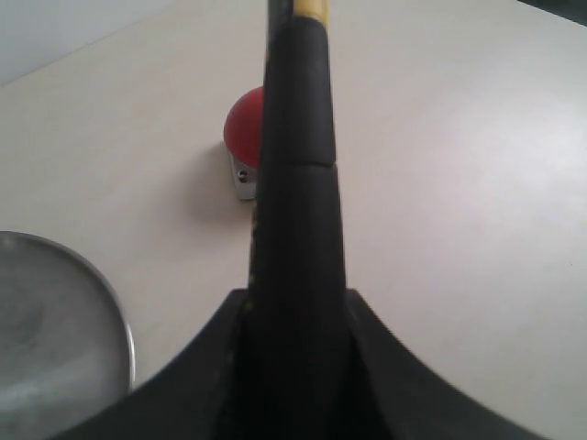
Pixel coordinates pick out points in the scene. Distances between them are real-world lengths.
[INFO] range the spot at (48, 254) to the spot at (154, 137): 0.153 metres
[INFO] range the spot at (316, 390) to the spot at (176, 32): 0.568 metres
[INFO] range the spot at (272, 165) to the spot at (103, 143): 0.387 metres
